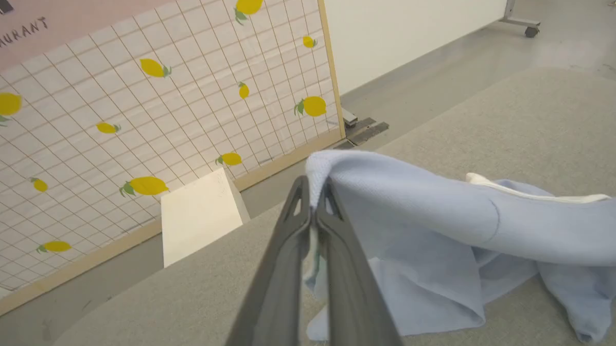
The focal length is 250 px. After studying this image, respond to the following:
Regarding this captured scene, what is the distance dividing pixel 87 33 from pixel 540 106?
35.08 inches

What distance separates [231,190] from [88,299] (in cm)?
59.2

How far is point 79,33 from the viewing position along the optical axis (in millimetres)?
483

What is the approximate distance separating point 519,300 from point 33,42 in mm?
880

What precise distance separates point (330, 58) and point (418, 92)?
0.564 m

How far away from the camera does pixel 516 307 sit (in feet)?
0.781

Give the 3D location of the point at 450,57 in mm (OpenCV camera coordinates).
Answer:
(742, -602, 1281)

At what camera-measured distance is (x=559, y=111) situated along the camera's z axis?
0.407 metres

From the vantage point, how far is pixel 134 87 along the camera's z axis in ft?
1.933

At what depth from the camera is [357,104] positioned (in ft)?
3.874

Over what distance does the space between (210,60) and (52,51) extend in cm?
32.4

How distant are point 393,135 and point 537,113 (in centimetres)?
57.3

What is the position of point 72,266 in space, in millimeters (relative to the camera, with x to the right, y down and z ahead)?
(-786, 313, 797)

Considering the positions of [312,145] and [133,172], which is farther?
[312,145]

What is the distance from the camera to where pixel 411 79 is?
122.0cm

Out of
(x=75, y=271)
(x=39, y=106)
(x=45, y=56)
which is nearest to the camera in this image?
(x=45, y=56)

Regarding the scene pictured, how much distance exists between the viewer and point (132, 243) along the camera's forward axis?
33.84 inches

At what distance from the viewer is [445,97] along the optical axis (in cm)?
108.3

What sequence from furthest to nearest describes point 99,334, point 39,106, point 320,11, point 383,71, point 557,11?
point 557,11 > point 383,71 > point 320,11 > point 39,106 > point 99,334

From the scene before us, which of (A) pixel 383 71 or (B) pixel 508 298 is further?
(A) pixel 383 71

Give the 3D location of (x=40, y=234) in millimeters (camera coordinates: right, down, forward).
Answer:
(-781, 182, 686)

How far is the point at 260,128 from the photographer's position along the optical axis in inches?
32.45

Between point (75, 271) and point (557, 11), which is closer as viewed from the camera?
point (75, 271)
